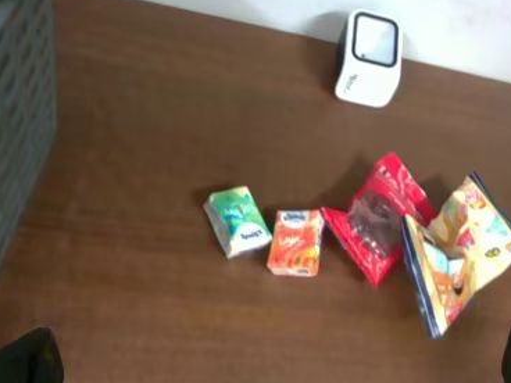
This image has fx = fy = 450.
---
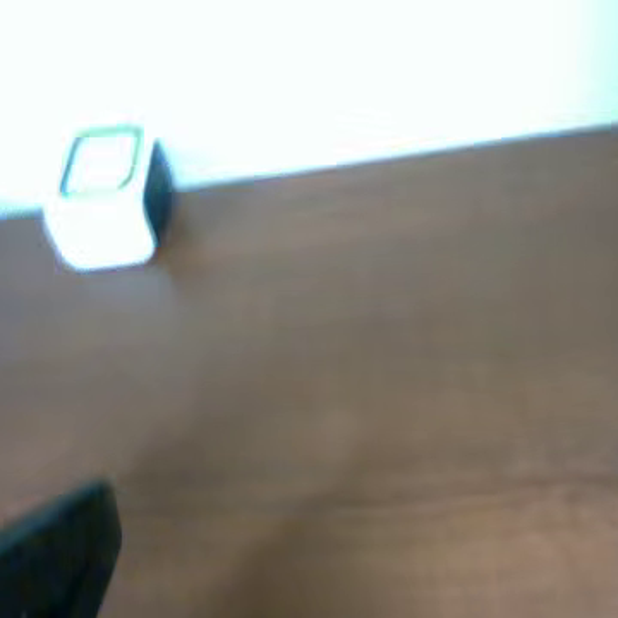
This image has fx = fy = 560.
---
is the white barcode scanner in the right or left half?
Left.

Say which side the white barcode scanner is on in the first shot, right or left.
Right.

